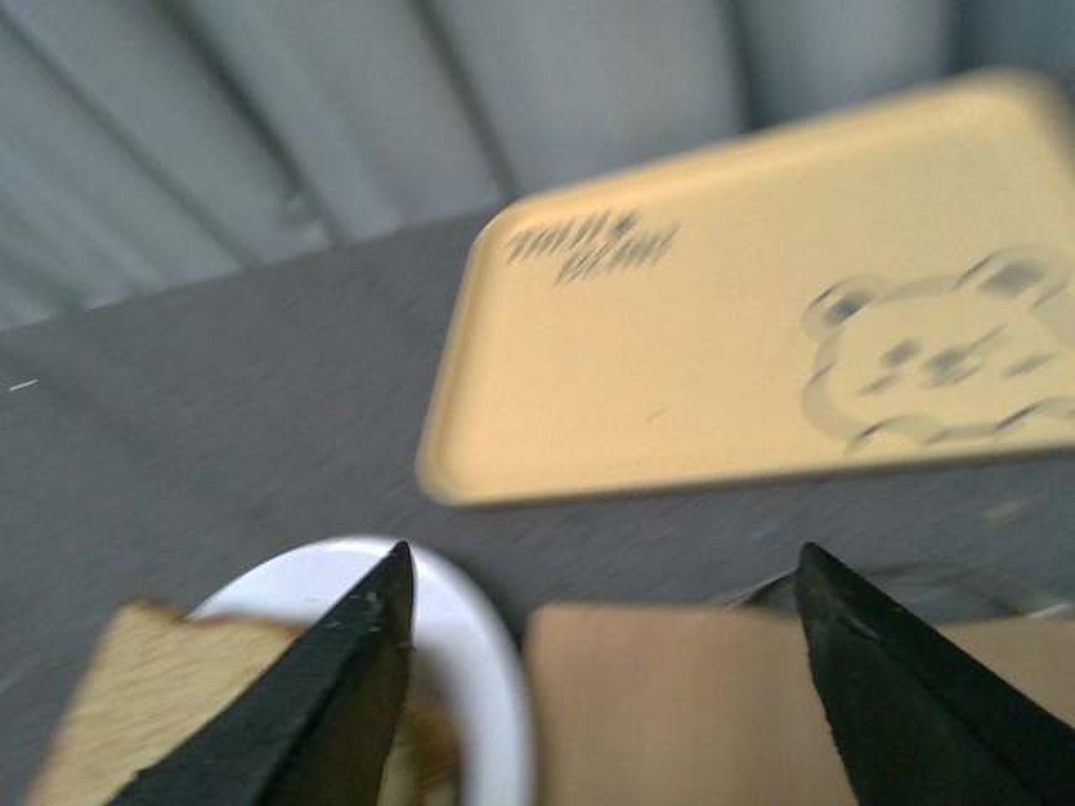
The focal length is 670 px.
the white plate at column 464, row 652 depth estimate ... 25.1 centimeters
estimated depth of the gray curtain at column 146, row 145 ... 45.4 centimeters
